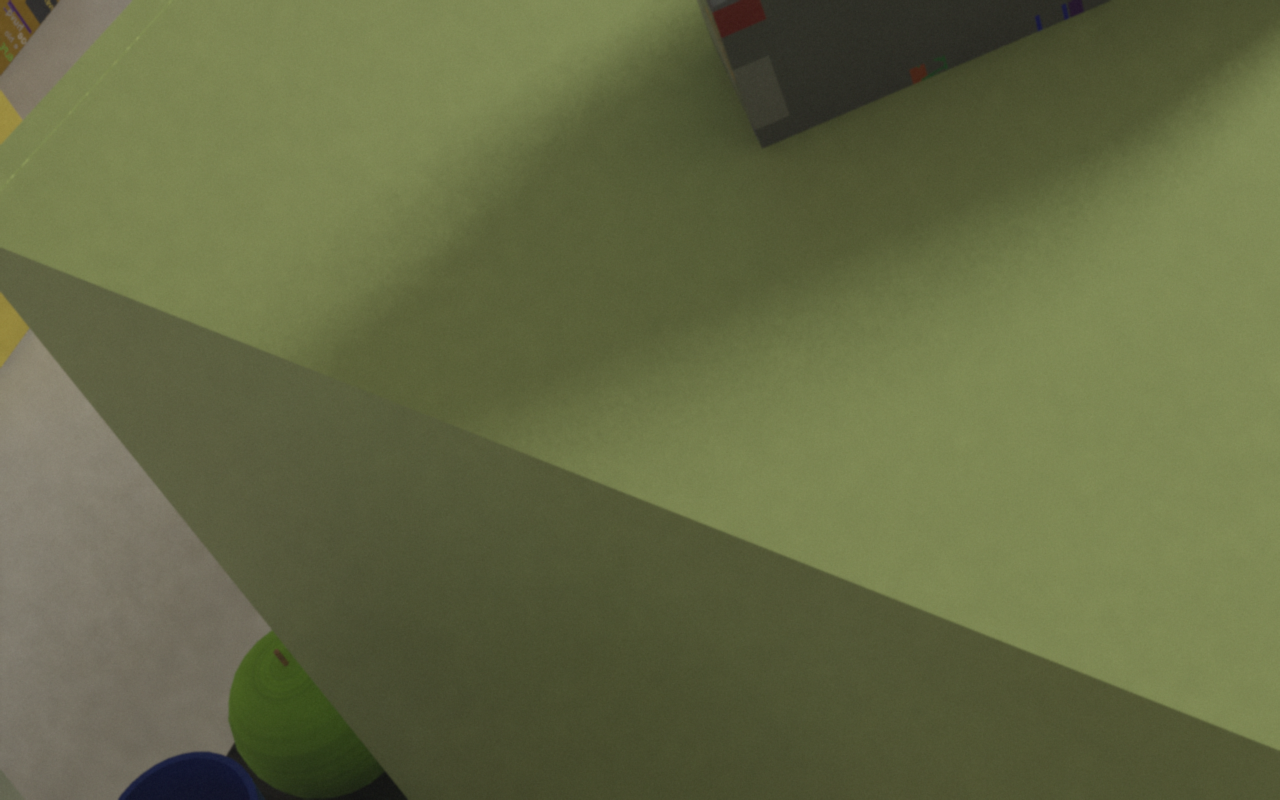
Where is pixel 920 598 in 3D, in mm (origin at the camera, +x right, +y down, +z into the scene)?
(55, 39, 439)

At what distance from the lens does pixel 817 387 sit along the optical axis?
0.48 m

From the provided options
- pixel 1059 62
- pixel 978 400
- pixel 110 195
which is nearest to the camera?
pixel 978 400

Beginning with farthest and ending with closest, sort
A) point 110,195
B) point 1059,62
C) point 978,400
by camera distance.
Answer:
point 110,195 → point 1059,62 → point 978,400

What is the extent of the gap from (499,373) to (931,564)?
0.12 meters

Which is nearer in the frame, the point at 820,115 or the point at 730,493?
the point at 730,493

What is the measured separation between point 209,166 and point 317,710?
1.293 feet

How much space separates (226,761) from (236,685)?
7.9 cm

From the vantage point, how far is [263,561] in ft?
2.27

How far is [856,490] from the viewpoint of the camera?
0.46m

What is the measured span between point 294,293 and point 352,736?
1.390 feet

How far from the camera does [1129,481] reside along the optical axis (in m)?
0.44

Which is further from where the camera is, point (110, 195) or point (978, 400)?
point (110, 195)

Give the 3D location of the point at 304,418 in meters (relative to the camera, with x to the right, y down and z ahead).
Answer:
(-0.084, 0.005, 0.560)

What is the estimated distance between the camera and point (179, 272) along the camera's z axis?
0.56 meters

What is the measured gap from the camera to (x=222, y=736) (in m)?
2.18

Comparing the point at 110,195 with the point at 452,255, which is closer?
the point at 452,255

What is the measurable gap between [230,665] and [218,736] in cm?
8.0

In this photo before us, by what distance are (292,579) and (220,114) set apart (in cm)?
16.2

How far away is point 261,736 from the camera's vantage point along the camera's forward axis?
935 mm

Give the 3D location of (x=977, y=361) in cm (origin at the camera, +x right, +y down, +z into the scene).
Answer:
(7.1, -0.8, 47.1)

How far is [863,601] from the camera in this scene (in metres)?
0.45

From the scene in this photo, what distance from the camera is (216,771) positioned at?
34.88 inches
